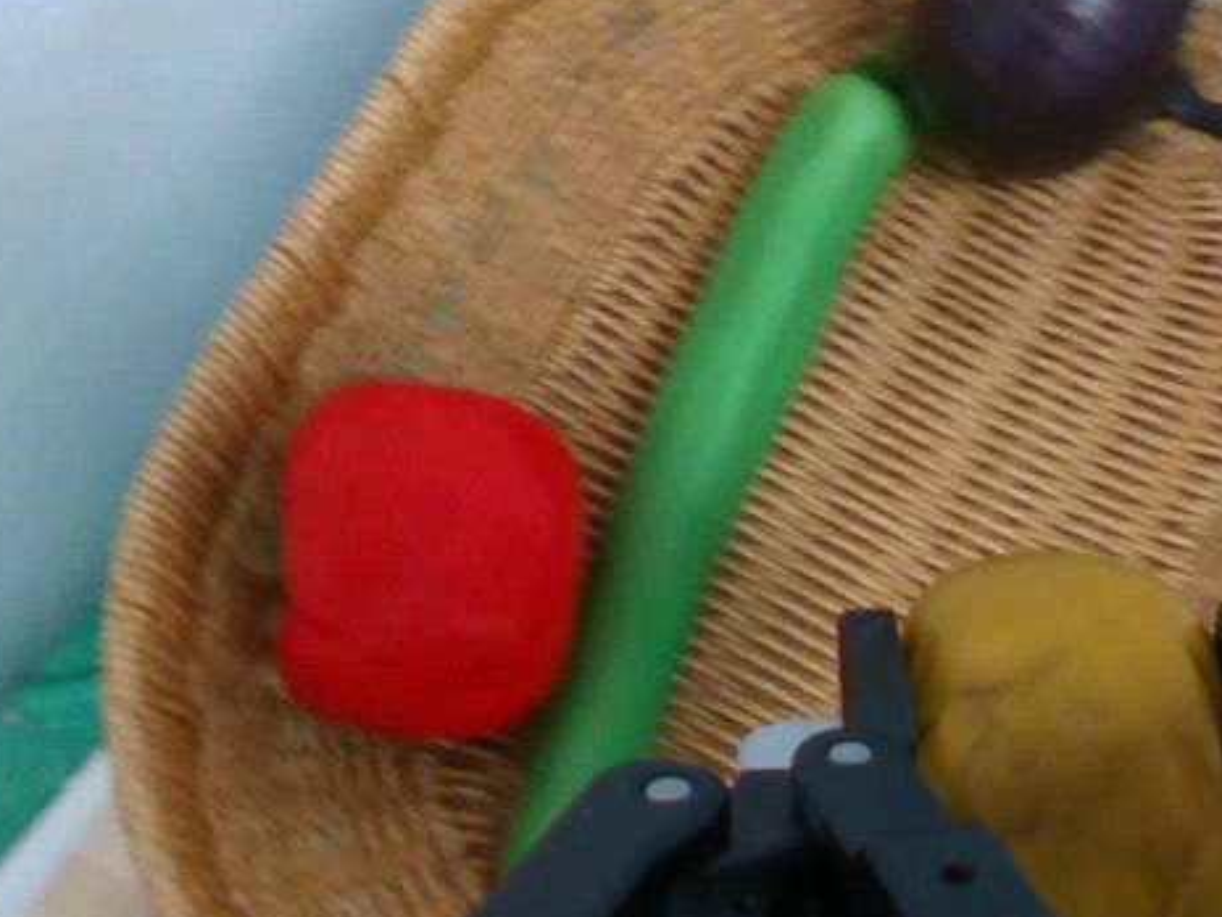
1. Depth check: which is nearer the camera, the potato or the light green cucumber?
the potato
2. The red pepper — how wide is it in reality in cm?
6.1 cm
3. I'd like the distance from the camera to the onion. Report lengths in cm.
36.8 cm
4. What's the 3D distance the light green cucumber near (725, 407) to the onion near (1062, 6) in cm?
12.1 cm
